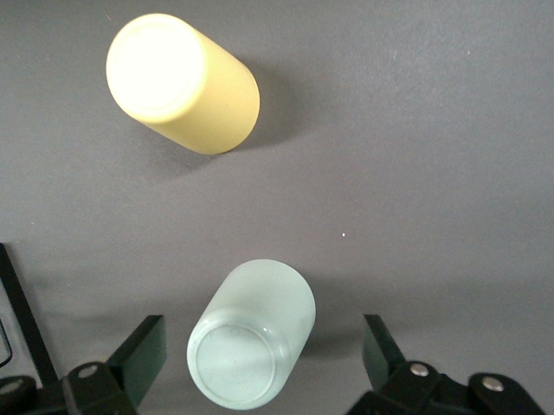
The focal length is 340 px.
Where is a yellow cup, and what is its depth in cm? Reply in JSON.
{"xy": [183, 82], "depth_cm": 16.6}
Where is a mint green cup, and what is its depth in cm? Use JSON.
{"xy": [253, 346], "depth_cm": 16.3}
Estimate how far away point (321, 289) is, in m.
0.250
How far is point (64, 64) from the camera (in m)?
0.265
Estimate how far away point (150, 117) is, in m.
0.173
